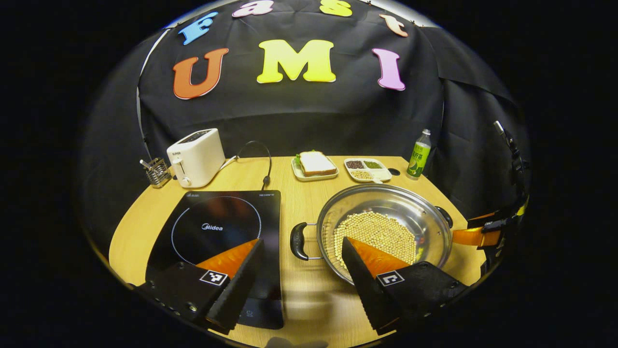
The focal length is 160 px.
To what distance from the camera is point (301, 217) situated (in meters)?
0.355

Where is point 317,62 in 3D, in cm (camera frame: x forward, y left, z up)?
(53.6, -3.9, 61.3)

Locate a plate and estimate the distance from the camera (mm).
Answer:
(316, 179), 500 mm

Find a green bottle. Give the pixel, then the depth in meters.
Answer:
[418, 155], 0.425 meters

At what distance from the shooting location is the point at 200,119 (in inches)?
22.70

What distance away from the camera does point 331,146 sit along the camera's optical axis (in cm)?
76.3

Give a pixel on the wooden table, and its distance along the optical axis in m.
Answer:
(309, 202), 0.403 m

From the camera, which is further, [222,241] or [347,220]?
[347,220]

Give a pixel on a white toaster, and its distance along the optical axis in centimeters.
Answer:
(196, 157), 38.9 centimeters

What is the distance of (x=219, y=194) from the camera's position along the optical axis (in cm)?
35.3

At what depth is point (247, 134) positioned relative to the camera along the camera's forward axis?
67.0cm

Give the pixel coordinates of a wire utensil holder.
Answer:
[157,172]

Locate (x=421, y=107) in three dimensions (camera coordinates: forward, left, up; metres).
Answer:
(0.632, -0.655, 0.463)

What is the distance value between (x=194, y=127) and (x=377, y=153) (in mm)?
997

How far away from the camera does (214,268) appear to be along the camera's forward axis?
75 mm

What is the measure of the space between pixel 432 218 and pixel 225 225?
44.6 cm

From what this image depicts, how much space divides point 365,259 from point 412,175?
498mm

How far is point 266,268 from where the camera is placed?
19.4 cm

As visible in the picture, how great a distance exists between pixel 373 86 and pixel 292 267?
2.823ft

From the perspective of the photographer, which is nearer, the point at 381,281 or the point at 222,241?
the point at 381,281

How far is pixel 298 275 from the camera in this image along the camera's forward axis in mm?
214

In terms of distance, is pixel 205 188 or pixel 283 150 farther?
pixel 283 150
